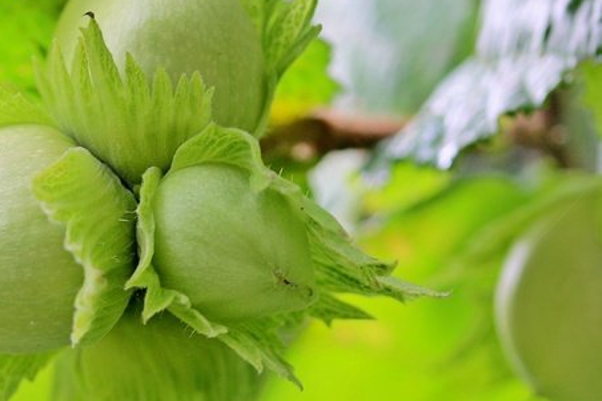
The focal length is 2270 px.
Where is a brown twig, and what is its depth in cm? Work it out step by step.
Location: (330, 135)
Edges: (260, 144), (405, 123)
Span in the image = √((405 - 260)² + (144 - 123)²) = 147 px
Actual span ≈ 1.4 cm
Distance from the camera = focal length × actual span / span in the image = 2270 × 1.4 / 147 = 21.6 cm
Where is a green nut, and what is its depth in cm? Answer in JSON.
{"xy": [578, 321], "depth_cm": 19.5}
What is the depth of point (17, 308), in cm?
16.6
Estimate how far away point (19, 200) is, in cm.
16.7
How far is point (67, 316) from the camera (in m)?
0.17
